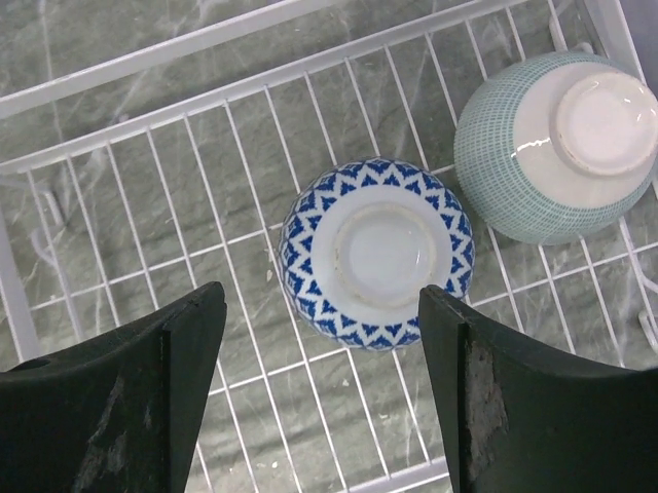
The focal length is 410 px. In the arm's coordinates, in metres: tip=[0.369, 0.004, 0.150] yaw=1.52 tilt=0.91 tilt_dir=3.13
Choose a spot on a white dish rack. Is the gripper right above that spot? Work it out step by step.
White dish rack: at (414, 477)
Going straight down, the gripper lands at: (335, 280)
Error right in the picture ≈ 0.053 m
Error up in the picture ≈ -0.144 m
Picture right, in the arm's axes = (cos(yaw), sin(yaw)) = (cos(1.52), sin(1.52)) = (0.051, 0.999)
Picture up, in the arm's axes = (-sin(yaw), cos(yaw)) = (-0.999, 0.051)
Move = error right × picture right + error up × picture up = 0.053 × (0.051, 0.999) + (-0.144) × (-0.999, 0.051) = (0.147, 0.046) m
Goal = tip + move = (0.369, 0.004) + (0.147, 0.046) = (0.516, 0.050) m
Length of the move = √(0.147² + 0.046²) = 0.154 m
Lined up (within 0.02 m)? 0.154 ≥ 0.02, so no
